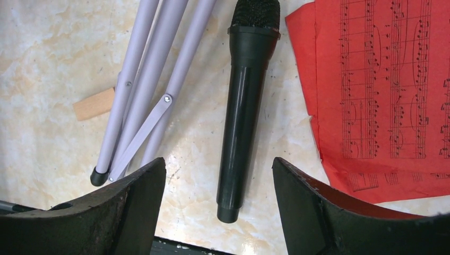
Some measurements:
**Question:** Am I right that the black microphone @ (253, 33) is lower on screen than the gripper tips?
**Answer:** no

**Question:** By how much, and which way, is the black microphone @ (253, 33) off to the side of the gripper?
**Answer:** 29 millimeters right

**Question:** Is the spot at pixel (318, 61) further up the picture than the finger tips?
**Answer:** yes

